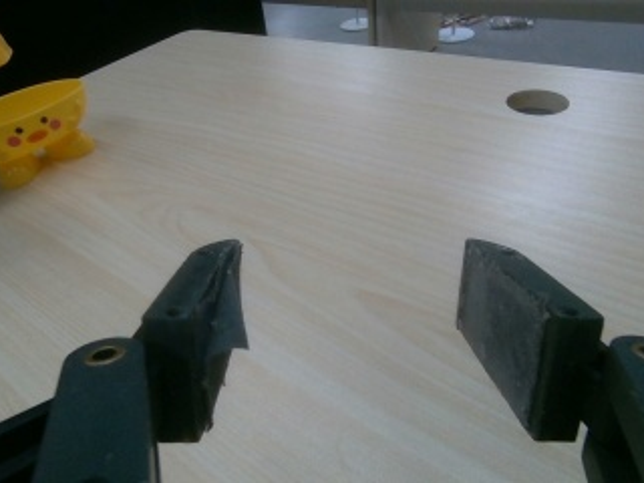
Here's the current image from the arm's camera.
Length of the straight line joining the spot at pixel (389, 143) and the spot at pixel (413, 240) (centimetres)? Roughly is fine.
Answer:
approx 12 cm
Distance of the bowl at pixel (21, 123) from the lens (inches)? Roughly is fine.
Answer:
Roughly 14 in.
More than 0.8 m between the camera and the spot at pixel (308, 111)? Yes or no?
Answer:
no
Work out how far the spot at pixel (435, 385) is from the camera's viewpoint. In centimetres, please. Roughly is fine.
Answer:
20 cm, roughly.
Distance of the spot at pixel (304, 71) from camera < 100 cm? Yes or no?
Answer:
yes
